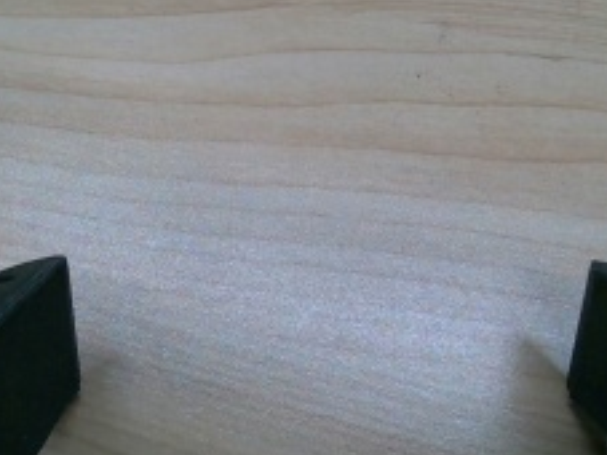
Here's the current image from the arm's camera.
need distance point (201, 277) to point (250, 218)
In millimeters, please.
Around 16 millimeters
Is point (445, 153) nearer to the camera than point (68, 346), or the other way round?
Point (68, 346)
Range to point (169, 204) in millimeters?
Around 117 millimeters
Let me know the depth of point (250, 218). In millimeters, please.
Around 116 millimeters
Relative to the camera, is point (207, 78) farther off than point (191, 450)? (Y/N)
Y
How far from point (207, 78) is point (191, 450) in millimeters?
Around 81 millimeters
